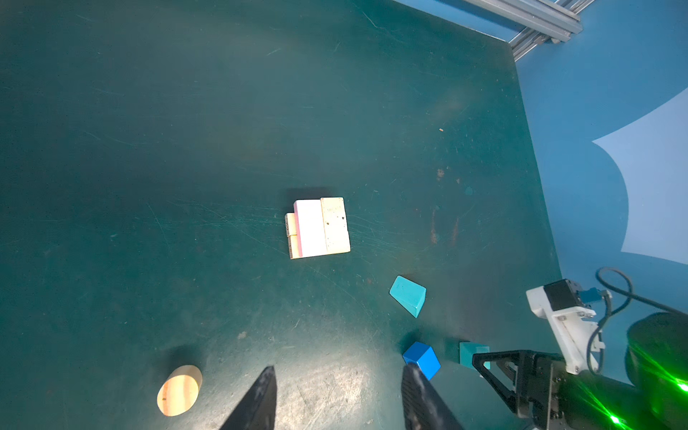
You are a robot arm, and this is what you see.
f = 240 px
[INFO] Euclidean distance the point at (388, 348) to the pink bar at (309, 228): 0.19 m
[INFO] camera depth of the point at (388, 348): 0.32 m
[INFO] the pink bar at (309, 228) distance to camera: 0.27 m
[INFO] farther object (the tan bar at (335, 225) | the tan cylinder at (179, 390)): The tan bar
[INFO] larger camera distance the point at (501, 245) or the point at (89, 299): The point at (501, 245)
